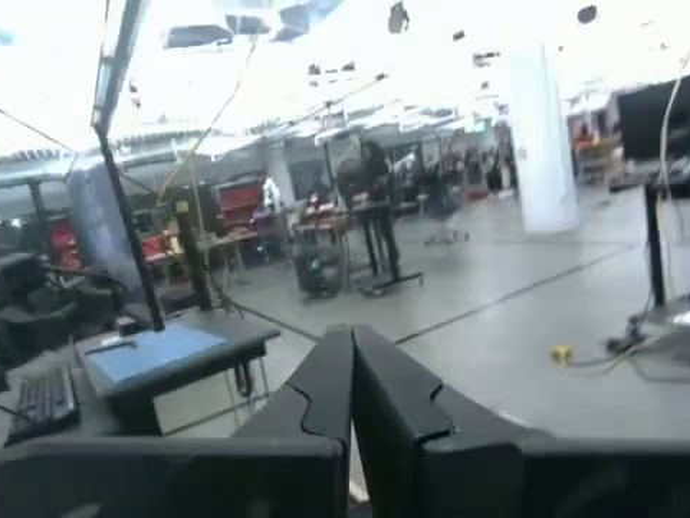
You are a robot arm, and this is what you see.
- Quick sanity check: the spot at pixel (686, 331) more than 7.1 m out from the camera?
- No.
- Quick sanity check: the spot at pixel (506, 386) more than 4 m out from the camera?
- No.
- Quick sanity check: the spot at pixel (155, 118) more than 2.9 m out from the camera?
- Yes.
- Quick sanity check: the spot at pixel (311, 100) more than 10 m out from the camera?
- No.
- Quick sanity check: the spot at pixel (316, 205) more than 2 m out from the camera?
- Yes.
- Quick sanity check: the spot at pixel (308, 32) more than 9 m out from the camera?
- No.
